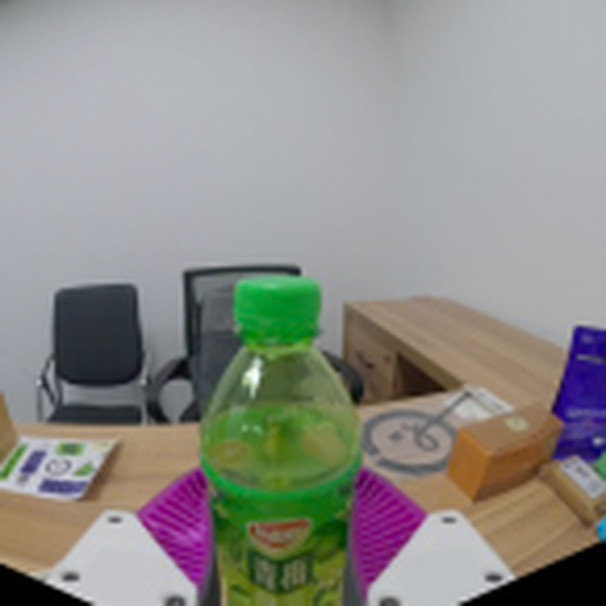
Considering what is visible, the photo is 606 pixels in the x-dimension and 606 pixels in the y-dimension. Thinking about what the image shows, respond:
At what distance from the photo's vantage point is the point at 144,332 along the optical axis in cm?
144.1

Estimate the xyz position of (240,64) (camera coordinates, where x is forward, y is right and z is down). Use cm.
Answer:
(129.1, -24.6, -101.5)

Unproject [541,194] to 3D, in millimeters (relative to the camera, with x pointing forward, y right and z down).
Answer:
(815, 664, -304)

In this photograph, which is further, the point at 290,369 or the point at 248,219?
the point at 248,219

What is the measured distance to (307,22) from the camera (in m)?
1.29

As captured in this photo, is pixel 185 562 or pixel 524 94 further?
pixel 524 94

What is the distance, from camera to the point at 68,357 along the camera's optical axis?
1.21m

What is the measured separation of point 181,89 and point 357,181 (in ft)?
2.79

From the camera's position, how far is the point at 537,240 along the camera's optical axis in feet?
2.82

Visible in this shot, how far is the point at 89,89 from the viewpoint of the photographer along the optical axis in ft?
3.82

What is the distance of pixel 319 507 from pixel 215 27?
173.5 centimetres

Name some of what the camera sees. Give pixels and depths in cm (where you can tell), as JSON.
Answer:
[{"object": "green plastic bottle", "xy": [277, 457], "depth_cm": 9.2}, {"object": "orange packet", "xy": [499, 461], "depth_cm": 32.2}, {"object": "blue box", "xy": [595, 386]}, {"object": "booklet", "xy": [52, 465], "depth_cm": 36.3}]

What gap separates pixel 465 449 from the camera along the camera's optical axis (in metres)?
0.35

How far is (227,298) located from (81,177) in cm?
86.3

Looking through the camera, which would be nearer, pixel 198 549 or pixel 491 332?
pixel 198 549

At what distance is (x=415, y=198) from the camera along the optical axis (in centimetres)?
145.3

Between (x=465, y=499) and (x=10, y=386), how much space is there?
75.48 inches

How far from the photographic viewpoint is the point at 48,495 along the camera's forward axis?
1.011 ft
